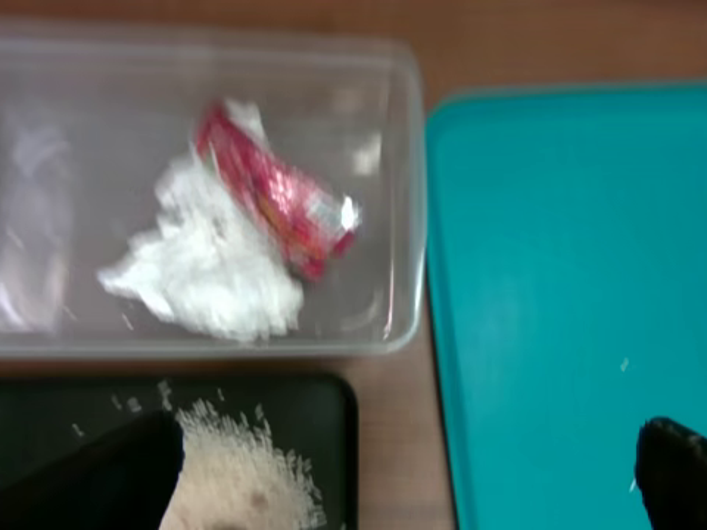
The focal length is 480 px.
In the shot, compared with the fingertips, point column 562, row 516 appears lower.
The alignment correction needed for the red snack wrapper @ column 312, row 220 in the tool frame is 3 inches left and 2 inches down.
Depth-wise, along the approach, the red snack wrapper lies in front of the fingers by 10 inches.
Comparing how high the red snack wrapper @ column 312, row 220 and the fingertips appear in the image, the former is higher.
